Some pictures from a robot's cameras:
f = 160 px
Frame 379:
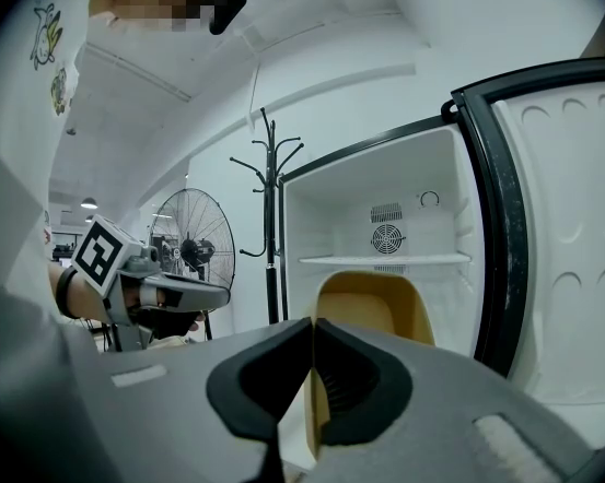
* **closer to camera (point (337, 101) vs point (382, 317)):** point (382, 317)
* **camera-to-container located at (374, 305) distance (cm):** 15.2
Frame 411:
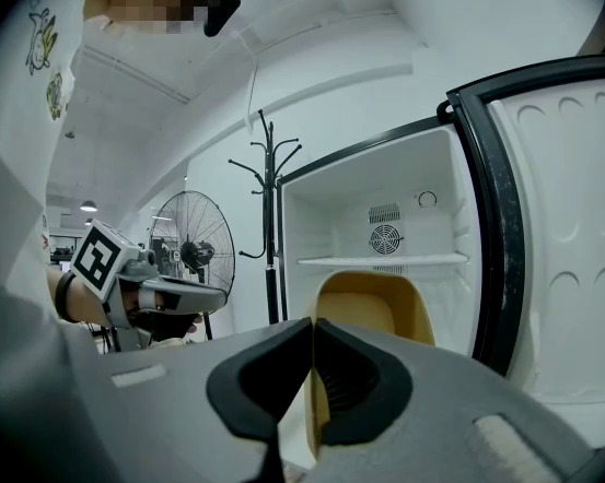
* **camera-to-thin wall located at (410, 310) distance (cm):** 13.8
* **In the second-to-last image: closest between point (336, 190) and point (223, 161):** point (336, 190)
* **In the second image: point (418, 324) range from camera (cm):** 13.0
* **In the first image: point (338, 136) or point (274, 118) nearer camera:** point (338, 136)
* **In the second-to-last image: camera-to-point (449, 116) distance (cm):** 14.9
